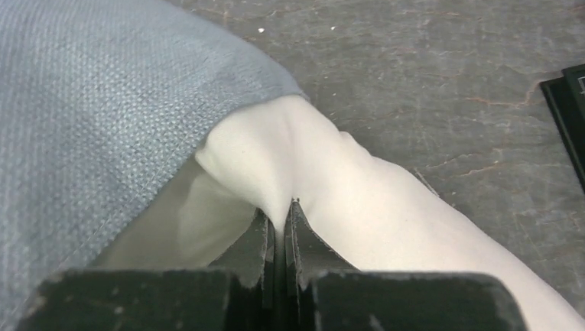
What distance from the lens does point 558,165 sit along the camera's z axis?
41.5 centimetres

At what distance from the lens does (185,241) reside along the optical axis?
140mm

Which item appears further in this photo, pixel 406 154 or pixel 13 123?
pixel 406 154

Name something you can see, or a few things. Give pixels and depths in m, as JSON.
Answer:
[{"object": "pillow", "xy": [299, 163], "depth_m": 0.149}, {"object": "blue-grey pillowcase", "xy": [62, 117], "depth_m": 0.122}]

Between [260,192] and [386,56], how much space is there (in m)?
0.384

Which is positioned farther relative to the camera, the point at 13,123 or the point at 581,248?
the point at 581,248

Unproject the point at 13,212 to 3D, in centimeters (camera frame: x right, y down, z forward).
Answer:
(-8.6, 1.4, 9.9)

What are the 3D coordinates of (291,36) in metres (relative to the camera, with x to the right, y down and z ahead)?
(-0.001, -0.176, 0.453)

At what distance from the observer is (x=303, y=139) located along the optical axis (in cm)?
15.3

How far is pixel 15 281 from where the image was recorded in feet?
0.295

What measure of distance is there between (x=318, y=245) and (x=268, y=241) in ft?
0.049

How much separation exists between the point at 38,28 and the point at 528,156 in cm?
49.2

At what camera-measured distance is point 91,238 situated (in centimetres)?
10.6

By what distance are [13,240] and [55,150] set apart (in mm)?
34

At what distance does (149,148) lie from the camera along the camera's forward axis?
0.405ft

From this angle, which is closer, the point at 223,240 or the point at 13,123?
the point at 13,123

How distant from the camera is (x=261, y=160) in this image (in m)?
0.127

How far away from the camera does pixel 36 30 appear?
133 millimetres
